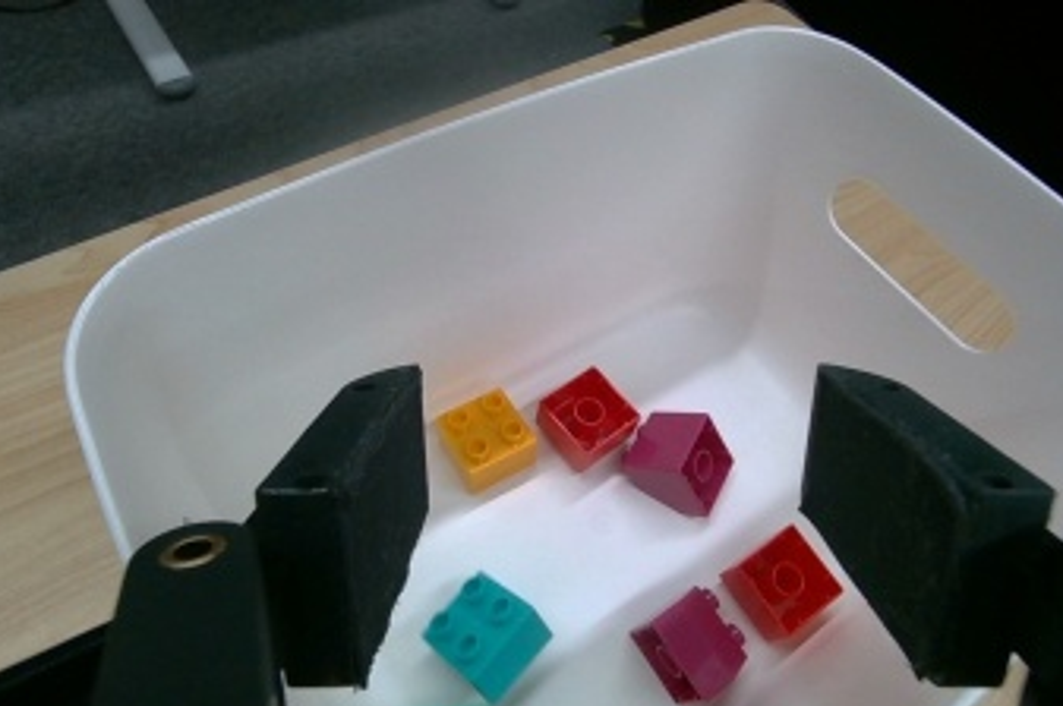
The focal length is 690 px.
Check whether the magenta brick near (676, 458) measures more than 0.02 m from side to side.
yes
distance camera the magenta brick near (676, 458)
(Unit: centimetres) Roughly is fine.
28 cm.
